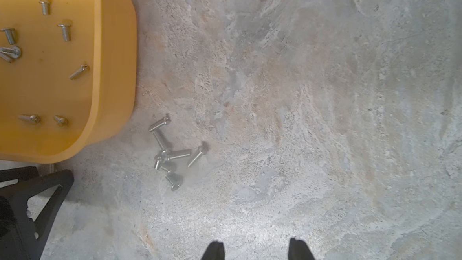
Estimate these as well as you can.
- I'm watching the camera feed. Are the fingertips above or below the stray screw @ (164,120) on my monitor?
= below
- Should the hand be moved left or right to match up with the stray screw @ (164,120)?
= left
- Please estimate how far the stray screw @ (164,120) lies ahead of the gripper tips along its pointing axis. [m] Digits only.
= 0.158
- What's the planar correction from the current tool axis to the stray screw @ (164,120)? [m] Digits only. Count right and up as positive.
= (-0.091, -0.043)
